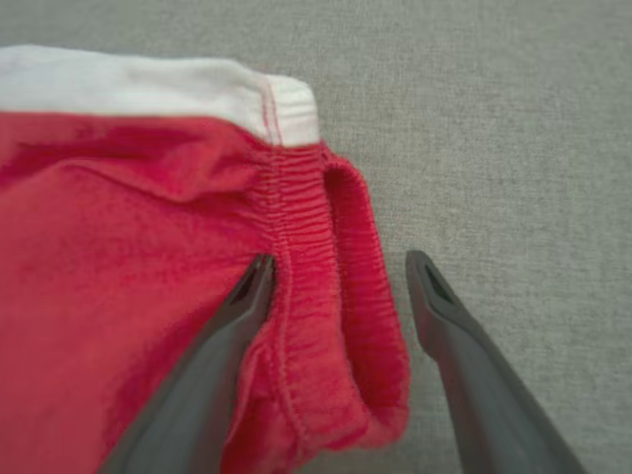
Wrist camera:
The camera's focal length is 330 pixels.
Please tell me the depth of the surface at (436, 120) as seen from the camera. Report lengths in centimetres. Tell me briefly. About 12.9 centimeters.
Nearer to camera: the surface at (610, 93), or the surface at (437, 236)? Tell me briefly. The surface at (437, 236), it seems.
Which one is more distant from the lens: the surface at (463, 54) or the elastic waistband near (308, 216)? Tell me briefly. Looks like the surface at (463, 54).
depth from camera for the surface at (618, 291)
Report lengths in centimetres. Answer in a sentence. The camera is 10.0 centimeters from the surface at (618, 291).
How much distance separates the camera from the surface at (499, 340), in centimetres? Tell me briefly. 9.7 centimeters, roughly.
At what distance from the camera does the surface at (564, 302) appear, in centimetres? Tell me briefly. About 10.0 centimeters.
